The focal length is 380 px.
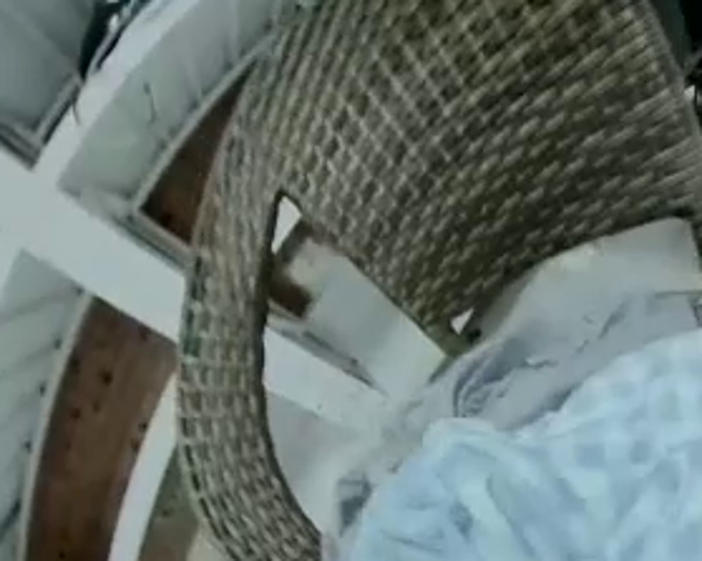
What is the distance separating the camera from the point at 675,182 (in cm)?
16.6

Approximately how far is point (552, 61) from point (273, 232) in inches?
9.36

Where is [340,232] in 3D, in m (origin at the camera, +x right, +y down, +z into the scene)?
(-0.008, -0.037, 0.328)

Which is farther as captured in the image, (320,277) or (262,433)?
(320,277)

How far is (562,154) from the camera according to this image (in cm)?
21.0

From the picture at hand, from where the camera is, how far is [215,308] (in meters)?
0.355

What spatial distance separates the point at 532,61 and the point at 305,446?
1.212 metres

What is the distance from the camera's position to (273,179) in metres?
0.333

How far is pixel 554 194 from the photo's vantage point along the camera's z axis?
0.743 ft

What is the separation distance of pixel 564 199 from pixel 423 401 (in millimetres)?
170

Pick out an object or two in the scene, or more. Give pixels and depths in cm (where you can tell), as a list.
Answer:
- pale crumpled clothes [673,479]
- brown woven chair [474,56]: 21.9 cm

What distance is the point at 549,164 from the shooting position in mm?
219

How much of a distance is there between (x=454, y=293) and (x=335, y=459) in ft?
2.676

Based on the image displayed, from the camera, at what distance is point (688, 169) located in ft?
0.519

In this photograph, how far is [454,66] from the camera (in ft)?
0.756

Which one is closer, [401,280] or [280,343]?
[401,280]

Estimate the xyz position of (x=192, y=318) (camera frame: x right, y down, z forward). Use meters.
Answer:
(-0.139, 0.027, 0.360)

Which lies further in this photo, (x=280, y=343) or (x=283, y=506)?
(x=280, y=343)
